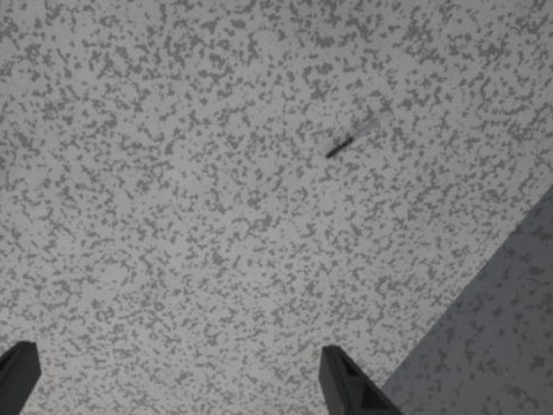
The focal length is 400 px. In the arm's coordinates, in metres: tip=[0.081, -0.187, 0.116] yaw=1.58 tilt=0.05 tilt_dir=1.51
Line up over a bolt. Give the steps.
Bolt: pixel (354, 137)
Where the gripper would land: (188, 223)
Offset right in the image ≈ 0.074 m
Offset up in the image ≈ 0.042 m
Image right, in the arm's axes = (cos(yaw), sin(yaw)) = (cos(1.58), sin(1.58)) = (-0.009, 1.000)
Image up, in the arm's axes = (-sin(yaw), cos(yaw)) = (-1.000, -0.009)
Move = offset right × image right + offset up × image up = 0.074 × (-0.009, 1.000) + 0.042 × (-1.000, -0.009) = (-0.043, 0.074) m
Target = tip + move = (0.081, -0.187) + (-0.043, 0.074) = (0.038, -0.113) m
Length of the move = √((-0.043)² + 0.074²) = 0.086 m
Lined up before the move (within 0.02 m)? 0.086 ≥ 0.02, so no
